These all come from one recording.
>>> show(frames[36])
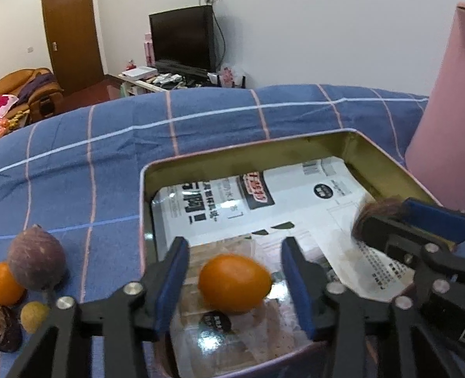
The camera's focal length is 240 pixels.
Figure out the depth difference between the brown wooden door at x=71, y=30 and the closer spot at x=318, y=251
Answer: 94.5 inches
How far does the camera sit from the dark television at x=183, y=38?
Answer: 53.9 inches
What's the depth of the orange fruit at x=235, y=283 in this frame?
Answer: 4.6 inches
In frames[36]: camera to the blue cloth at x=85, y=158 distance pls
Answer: 8.0 inches
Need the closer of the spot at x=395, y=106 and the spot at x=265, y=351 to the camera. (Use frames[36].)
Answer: the spot at x=265, y=351
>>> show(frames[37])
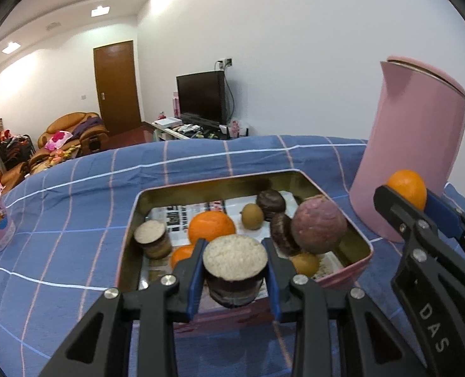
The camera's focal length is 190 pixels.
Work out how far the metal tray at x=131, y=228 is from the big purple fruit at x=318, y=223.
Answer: 6.4 inches
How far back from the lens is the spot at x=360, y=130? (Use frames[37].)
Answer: 31.7 inches
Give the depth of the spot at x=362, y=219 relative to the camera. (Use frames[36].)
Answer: 4.7 inches
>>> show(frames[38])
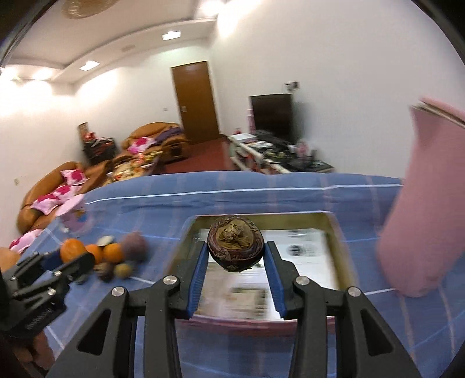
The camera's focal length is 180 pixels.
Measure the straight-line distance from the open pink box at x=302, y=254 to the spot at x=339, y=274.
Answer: 2.4 inches
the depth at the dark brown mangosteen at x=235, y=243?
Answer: 4.3 inches
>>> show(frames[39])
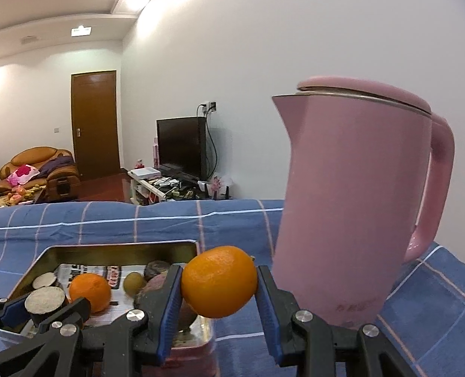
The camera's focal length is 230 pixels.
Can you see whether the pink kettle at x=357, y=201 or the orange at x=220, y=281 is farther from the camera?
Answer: the pink kettle
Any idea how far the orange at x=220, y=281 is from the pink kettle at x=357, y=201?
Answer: 4.1 inches
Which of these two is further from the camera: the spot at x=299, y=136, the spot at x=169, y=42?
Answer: the spot at x=169, y=42
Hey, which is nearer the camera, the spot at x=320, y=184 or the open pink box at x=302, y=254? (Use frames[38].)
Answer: the open pink box at x=302, y=254
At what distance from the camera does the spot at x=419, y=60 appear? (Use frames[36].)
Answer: 23.8 inches
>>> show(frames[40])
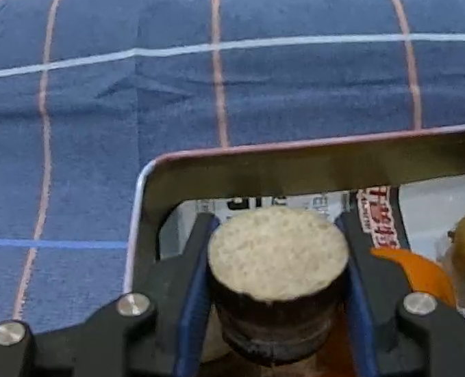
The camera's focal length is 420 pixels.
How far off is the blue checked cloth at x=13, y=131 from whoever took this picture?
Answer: 7.6 inches
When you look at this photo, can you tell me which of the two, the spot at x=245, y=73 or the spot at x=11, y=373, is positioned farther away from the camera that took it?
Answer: the spot at x=245, y=73
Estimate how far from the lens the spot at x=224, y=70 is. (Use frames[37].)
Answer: 55.0 inches
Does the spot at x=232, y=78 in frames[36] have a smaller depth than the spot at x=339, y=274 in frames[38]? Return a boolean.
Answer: false
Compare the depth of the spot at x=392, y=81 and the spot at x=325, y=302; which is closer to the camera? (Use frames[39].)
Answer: the spot at x=325, y=302
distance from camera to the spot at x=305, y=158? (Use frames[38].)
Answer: 47.8 inches
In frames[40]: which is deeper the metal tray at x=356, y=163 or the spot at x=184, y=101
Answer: the spot at x=184, y=101
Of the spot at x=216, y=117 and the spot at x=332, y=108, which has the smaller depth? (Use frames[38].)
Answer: the spot at x=332, y=108
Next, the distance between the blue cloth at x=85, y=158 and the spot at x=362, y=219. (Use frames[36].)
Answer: 9.5 inches
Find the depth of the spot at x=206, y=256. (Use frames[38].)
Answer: 4.3 inches
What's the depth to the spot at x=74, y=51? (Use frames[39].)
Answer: 117.0 inches
